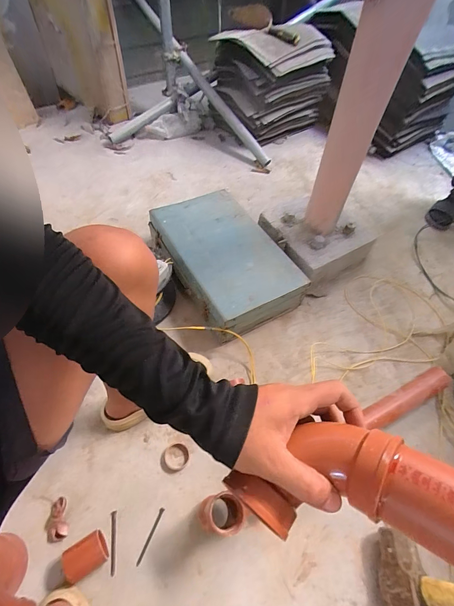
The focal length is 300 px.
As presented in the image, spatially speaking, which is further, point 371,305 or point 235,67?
point 235,67

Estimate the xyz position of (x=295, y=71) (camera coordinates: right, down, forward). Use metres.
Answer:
(0.277, -0.931, 1.215)

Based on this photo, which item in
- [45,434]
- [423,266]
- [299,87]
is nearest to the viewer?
[45,434]

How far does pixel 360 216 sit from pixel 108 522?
131.5 cm

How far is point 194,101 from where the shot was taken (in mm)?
1427

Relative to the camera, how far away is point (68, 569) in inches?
21.09

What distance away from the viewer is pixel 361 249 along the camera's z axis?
1.01 m

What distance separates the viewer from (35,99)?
4.864 feet

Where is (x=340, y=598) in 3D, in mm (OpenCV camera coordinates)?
(222, 575, 589)

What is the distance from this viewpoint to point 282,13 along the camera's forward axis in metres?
2.02

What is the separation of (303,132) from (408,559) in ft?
5.51

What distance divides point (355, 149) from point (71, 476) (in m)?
1.05

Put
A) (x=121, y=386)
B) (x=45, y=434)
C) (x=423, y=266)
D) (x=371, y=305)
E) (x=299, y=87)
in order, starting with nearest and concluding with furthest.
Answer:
(x=121, y=386) → (x=45, y=434) → (x=371, y=305) → (x=423, y=266) → (x=299, y=87)

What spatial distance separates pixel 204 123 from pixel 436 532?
1.63 metres

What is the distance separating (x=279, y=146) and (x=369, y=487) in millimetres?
1561

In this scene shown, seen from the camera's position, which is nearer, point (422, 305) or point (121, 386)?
point (121, 386)

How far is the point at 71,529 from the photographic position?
60.6 centimetres

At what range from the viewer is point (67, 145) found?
142.4cm

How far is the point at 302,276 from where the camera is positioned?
0.88m

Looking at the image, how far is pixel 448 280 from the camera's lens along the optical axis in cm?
107.7

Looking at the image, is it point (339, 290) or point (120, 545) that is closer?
point (120, 545)

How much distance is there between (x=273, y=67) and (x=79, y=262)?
1.28m

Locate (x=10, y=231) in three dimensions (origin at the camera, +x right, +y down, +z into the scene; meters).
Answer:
(-0.192, -0.063, 0.269)
